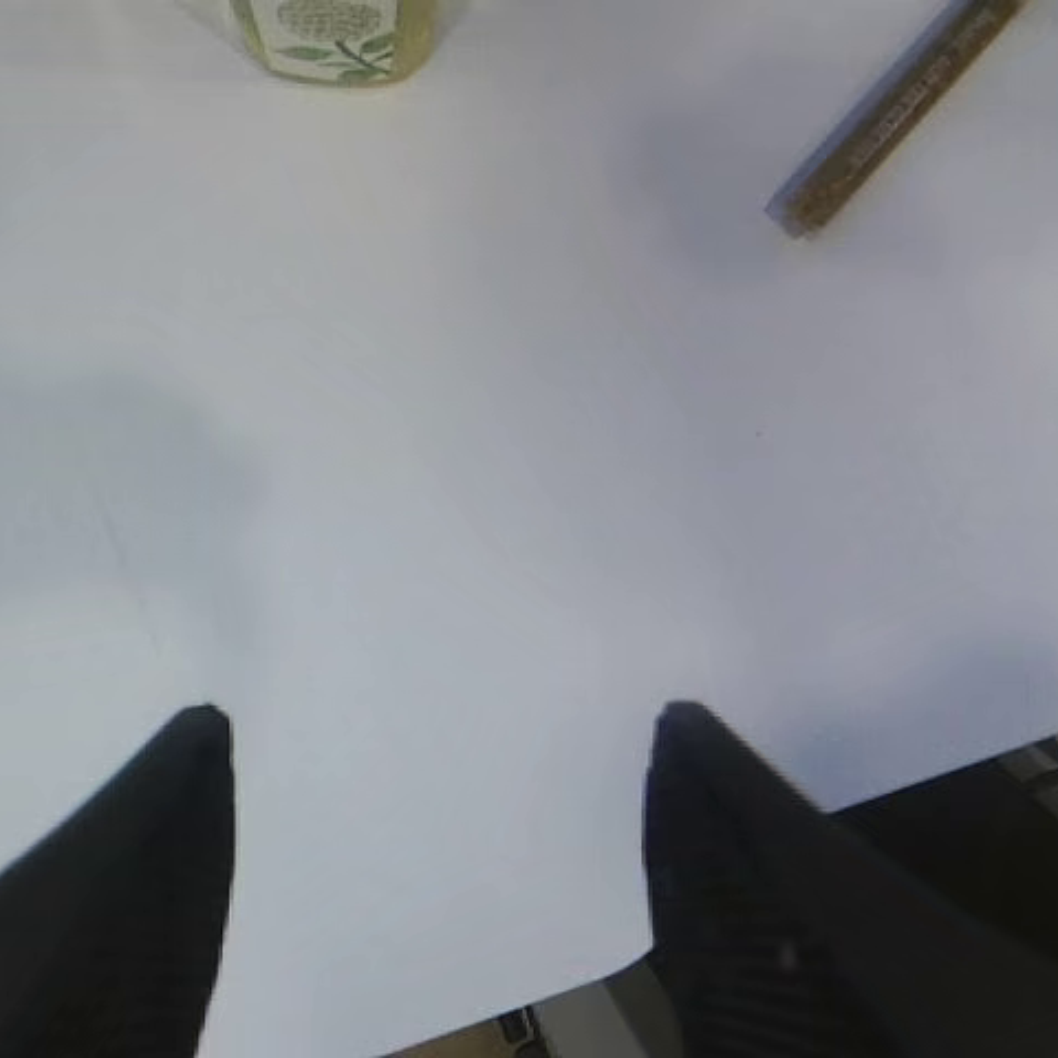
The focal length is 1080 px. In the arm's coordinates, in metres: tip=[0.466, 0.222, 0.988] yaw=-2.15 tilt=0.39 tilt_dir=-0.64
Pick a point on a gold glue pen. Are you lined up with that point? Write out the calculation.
Gold glue pen: at (946, 49)
Where the gripper would land: (413, 615)
Offset right in the picture ≈ 0.162 m
Offset up in the picture ≈ 0.175 m
Picture right, in the arm's axes = (cos(yaw), sin(yaw)) = (cos(-2.15), sin(-2.15)) = (-0.547, -0.837)
Picture up, in the arm's axes = (-sin(yaw), cos(yaw)) = (0.837, -0.547)
Move = offset right × picture right + offset up × picture up = 0.162 × (-0.547, -0.837) + 0.175 × (0.837, -0.547) = (0.058, -0.231) m
Goal = tip + move = (0.466, 0.222) + (0.058, -0.231) = (0.524, -0.009) m
Distance to move = √(0.058² + (-0.231)²) = 0.238 m
Lined up (within 0.02 m)? 0.238 ≥ 0.02, so no
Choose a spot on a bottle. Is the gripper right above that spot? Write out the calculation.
Bottle: at (325, 42)
Where the gripper would land: (413, 615)
Offset right in the picture ≈ -0.026 m
Offset up in the picture ≈ 0.162 m
Picture right, in the arm's axes = (cos(yaw), sin(yaw)) = (cos(-2.15), sin(-2.15)) = (-0.547, -0.837)
Picture up, in the arm's axes = (-sin(yaw), cos(yaw)) = (0.837, -0.547)
Move = offset right × picture right + offset up × picture up = -0.026 × (-0.547, -0.837) + 0.162 × (0.837, -0.547) = (0.150, -0.067) m
Goal = tip + move = (0.466, 0.222) + (0.150, -0.067) = (0.616, 0.155) m
Distance to move = √(0.150² + (-0.067)²) = 0.164 m
Lined up (within 0.02 m)? 0.164 ≥ 0.02, so no
